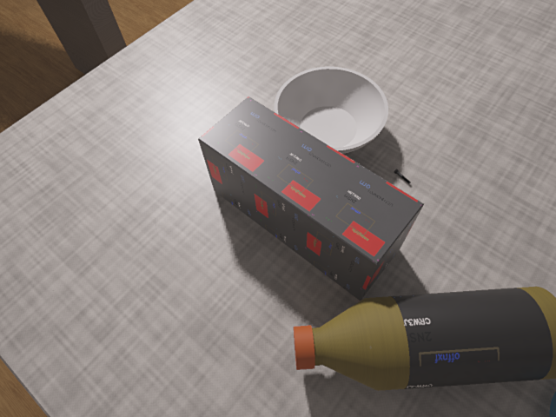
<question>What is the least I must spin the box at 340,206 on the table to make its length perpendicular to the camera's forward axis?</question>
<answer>40°</answer>
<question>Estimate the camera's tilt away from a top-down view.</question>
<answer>30°</answer>
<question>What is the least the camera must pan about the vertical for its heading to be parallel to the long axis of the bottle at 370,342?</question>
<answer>90°</answer>
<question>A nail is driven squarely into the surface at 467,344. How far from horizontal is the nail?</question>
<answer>70°</answer>
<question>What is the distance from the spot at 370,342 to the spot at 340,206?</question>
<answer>3.8 inches</answer>
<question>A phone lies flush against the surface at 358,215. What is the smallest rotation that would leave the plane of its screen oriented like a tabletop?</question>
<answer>0°</answer>
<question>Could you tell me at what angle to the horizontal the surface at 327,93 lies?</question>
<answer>46°</answer>
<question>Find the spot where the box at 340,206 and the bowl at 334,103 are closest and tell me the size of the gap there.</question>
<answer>0.6 inches</answer>
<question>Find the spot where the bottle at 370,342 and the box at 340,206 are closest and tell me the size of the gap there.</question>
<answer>0.3 inches</answer>
